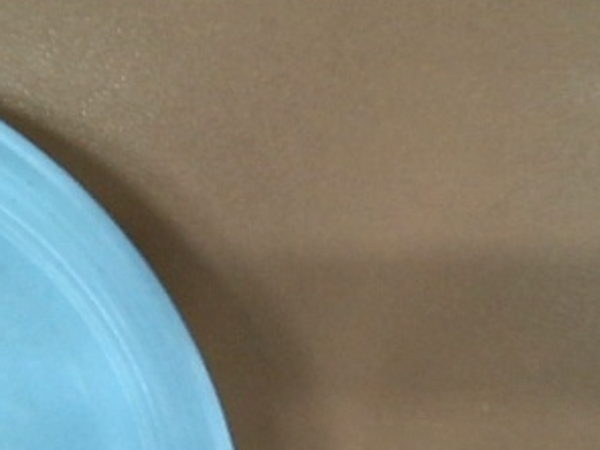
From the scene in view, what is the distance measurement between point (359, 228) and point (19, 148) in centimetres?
6.7

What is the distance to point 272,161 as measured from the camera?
161 millimetres

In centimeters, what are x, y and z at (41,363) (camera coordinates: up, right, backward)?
(-2.8, -5.2, -15.5)

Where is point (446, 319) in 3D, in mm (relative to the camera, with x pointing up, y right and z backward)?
(-20, 30, -161)

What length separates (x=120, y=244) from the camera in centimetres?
14.1

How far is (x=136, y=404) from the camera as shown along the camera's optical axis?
0.150m

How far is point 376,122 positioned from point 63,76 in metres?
0.064

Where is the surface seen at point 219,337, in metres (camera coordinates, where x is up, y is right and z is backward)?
(-0.023, -0.017, -0.161)

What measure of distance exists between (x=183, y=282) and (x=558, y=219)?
3.07 inches

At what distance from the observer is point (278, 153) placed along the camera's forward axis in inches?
6.32

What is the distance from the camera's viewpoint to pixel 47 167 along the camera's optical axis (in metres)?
0.139

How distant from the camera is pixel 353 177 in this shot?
161mm

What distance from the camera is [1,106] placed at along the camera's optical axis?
160 millimetres

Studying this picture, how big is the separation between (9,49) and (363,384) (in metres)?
0.100

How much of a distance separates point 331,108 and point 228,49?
2.4cm

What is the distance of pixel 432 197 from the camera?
6.34 inches

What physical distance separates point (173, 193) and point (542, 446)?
93mm

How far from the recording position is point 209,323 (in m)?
0.161
